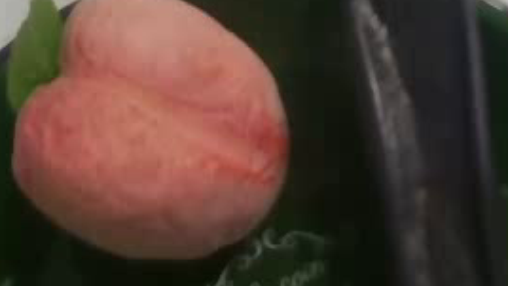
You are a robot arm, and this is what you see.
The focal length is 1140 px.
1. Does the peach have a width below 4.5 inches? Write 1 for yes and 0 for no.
1
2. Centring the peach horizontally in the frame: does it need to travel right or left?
right
